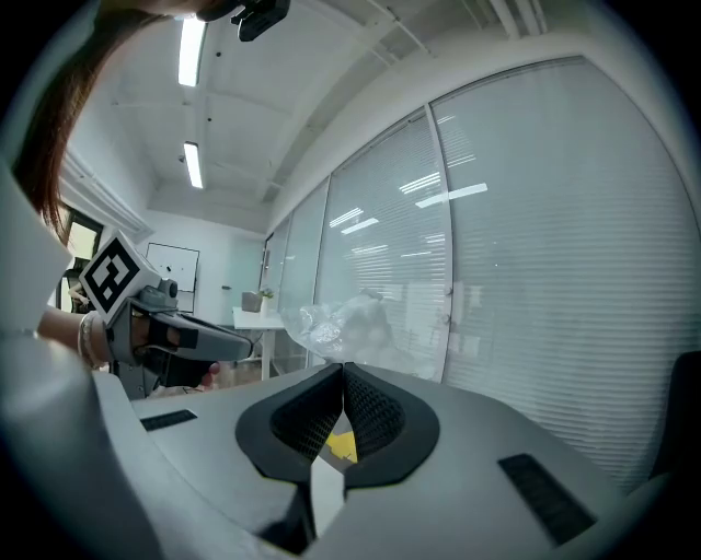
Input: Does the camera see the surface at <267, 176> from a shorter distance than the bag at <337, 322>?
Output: no
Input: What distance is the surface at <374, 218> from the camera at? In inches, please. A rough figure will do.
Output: Roughly 39 inches.
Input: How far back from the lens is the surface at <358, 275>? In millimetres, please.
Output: Estimated at 1014 millimetres.
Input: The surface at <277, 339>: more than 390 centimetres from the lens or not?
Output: no
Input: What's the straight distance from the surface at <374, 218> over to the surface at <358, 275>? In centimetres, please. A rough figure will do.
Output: I get 37 centimetres.
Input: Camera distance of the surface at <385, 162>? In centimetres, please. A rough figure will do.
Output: The camera is 97 centimetres from the surface at <385, 162>.
